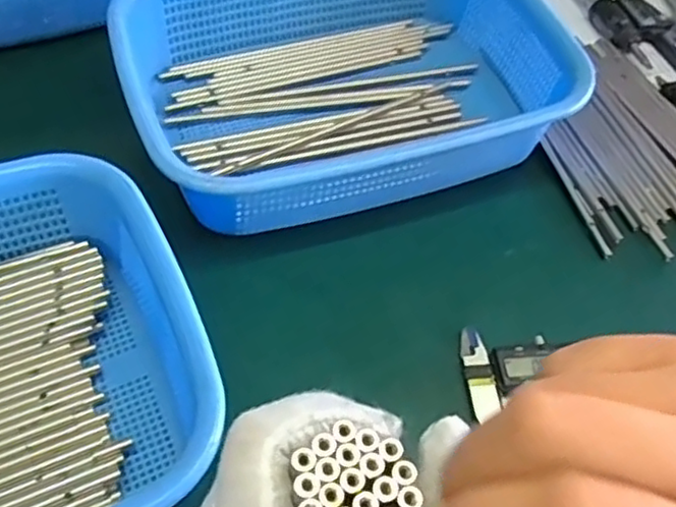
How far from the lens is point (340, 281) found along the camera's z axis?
1.428ft

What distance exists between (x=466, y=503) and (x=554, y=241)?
0.348 metres

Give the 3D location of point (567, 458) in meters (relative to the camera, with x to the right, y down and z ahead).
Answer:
(0.043, 0.039, 0.132)

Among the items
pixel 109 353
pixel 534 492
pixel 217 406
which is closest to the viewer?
pixel 534 492

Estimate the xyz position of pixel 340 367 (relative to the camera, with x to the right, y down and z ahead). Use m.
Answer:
(0.001, 0.066, 0.403)

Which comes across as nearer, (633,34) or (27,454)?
(27,454)

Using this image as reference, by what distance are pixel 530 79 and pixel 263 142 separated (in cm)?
19.5

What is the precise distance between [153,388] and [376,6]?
347mm

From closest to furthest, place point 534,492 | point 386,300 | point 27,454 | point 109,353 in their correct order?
point 534,492, point 27,454, point 109,353, point 386,300

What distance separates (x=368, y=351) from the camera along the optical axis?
1.357 ft

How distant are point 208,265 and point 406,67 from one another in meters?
0.226

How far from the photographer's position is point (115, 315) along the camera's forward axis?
0.399 m

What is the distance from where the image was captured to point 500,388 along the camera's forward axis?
0.388 meters

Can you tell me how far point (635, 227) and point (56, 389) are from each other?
14.62 inches

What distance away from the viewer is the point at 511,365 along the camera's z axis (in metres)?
0.392

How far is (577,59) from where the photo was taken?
45.5cm

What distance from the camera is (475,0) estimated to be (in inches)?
21.04

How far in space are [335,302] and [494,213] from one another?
0.420 feet

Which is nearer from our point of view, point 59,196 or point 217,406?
point 217,406

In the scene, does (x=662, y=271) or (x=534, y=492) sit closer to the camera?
(x=534, y=492)

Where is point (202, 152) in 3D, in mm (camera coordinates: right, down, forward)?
(-90, -67, 461)

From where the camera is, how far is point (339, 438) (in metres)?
0.169

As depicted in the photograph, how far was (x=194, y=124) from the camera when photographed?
1.580 ft
